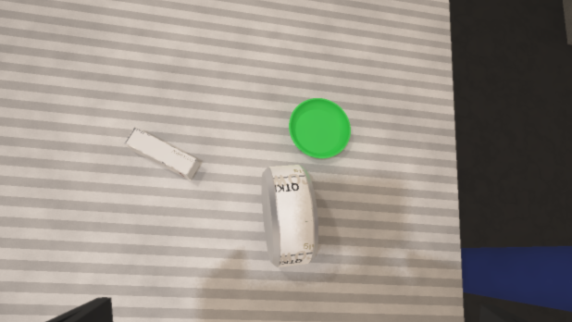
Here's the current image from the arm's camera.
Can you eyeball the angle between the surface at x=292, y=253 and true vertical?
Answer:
Approximately 39°.
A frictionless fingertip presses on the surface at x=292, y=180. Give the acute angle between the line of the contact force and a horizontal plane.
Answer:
Approximately 57°.
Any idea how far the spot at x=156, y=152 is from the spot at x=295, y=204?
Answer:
Approximately 0.142 meters.
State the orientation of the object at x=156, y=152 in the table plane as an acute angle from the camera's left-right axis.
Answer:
Approximately 27°.
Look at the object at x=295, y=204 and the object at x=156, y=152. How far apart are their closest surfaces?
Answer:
Approximately 0.062 meters.
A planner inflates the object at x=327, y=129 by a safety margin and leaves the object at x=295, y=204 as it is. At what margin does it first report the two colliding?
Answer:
Approximately 0.031 meters.
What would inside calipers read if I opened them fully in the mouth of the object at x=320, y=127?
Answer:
Approximately 0.061 meters.
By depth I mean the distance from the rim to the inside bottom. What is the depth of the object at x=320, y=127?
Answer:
Approximately 0.010 meters.
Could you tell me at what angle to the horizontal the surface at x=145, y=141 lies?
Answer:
Approximately 0°.
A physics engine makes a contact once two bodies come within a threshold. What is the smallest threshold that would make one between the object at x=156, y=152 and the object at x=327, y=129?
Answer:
Approximately 0.093 meters.
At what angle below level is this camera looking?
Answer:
Approximately 72°.
